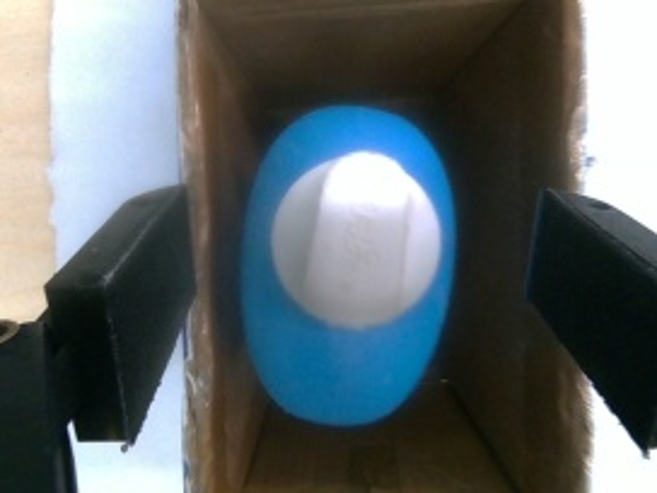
Estimate the camera's range to the white cap.
Answer:
92 mm.
Please check if the white cap's width goes beyond 69 mm.
Answer:
No.
